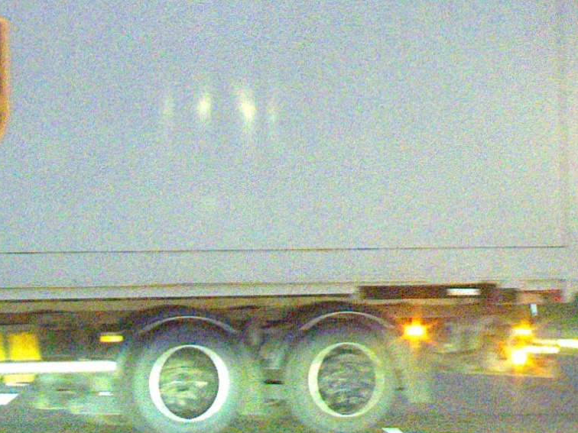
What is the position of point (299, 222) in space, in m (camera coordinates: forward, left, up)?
(20.65, -0.08, -0.05)

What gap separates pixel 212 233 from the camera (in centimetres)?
2041

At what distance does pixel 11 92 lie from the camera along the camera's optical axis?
19873 mm

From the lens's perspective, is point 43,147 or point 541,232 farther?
point 541,232

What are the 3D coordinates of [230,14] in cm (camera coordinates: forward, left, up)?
(2051, 46, 157)

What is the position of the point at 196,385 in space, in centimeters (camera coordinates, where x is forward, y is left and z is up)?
(2037, 71, -131)

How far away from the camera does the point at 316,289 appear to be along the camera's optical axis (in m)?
20.7

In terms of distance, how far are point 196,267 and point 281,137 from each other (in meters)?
1.24

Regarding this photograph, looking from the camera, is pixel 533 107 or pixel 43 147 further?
pixel 533 107

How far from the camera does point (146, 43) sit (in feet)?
66.4

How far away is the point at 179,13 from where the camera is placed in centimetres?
2037

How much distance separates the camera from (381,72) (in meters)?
20.9

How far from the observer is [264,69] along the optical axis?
20.6 meters

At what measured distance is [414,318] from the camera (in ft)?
70.4

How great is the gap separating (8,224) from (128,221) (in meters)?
0.95

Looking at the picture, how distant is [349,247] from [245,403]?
1481 millimetres

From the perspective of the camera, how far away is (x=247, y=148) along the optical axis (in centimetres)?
2051

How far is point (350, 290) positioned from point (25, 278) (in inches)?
105

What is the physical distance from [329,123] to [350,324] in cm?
161

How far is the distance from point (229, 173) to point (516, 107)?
98.8 inches
